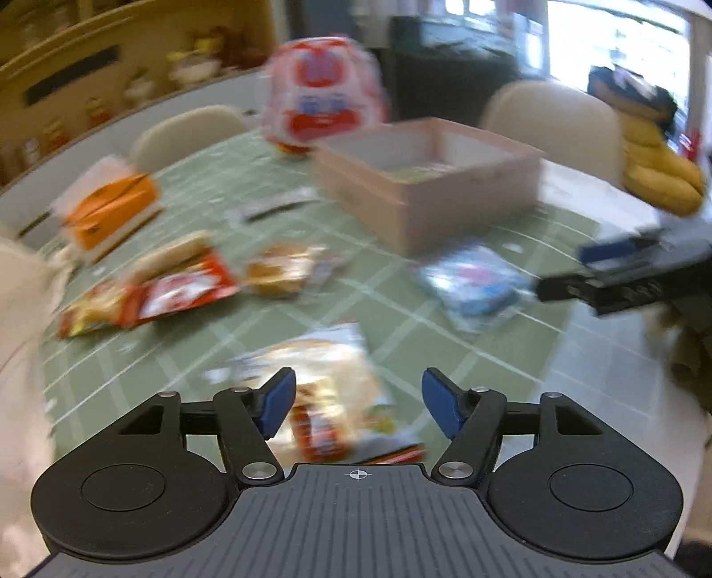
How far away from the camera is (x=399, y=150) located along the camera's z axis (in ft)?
1.426

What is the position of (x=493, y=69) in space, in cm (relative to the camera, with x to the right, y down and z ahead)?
(83.0, -136.2, 155.1)

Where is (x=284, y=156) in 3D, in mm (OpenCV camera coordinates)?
(-129, -246, 552)

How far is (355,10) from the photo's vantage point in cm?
180.0

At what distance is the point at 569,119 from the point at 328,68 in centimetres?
58.0

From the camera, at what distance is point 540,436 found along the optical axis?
68 mm

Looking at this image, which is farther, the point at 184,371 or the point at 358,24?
the point at 358,24

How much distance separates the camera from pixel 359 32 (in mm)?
1920

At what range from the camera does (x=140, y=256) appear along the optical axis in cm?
35.6

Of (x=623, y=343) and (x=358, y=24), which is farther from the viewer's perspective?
(x=358, y=24)

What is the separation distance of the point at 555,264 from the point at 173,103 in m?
1.394

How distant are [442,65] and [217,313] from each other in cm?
223.7

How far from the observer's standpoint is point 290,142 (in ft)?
1.664

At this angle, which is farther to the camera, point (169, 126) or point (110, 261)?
point (169, 126)

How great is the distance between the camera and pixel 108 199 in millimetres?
376

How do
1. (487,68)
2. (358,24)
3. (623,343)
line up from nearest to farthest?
(623,343)
(487,68)
(358,24)

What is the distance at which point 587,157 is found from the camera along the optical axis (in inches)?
23.51

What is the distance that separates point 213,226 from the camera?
38.0 cm

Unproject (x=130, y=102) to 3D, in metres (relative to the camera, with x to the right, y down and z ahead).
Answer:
(-1.005, -0.851, 1.041)

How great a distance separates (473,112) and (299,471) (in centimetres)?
228.3

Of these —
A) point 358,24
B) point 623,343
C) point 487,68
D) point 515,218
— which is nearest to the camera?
point 623,343

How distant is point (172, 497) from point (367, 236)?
0.288 m

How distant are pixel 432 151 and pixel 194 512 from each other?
504mm
